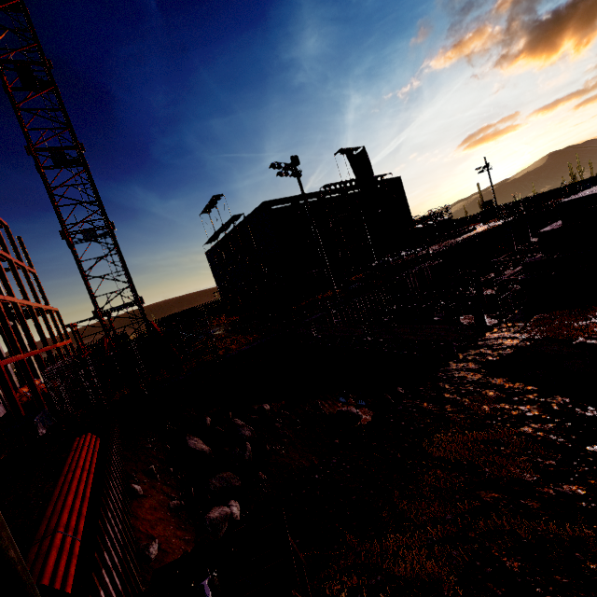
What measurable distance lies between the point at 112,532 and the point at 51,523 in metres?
2.17

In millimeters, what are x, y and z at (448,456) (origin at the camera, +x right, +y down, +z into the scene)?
(2469, 2607, 4922)

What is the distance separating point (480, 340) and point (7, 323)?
25.1 meters

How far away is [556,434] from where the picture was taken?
462cm

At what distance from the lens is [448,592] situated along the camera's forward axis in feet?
10.2

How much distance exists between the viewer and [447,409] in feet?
19.9

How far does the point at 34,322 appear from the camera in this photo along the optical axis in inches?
992

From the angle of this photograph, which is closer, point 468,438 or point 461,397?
point 468,438

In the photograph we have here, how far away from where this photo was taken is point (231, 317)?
3638 centimetres

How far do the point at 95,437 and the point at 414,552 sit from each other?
10.4 m

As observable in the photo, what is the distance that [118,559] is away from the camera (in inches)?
262

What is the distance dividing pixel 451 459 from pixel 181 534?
9281mm

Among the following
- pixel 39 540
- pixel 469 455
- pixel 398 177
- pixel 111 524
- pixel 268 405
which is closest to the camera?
pixel 469 455

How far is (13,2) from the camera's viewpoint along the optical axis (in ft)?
56.6

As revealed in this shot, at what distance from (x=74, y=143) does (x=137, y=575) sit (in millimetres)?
22028

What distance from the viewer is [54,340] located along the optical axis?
28.9 metres

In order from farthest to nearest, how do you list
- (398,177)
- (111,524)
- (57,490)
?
(398,177) → (111,524) → (57,490)

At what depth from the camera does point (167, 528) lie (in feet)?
31.4

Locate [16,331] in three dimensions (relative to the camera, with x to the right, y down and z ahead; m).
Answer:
(-31.43, 3.69, 33.25)

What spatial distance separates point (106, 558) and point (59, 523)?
127 cm

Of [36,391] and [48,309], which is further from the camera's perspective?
[48,309]

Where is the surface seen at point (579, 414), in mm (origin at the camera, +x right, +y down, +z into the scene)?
(4571, 1888, 4852)

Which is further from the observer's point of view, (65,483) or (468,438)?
(65,483)
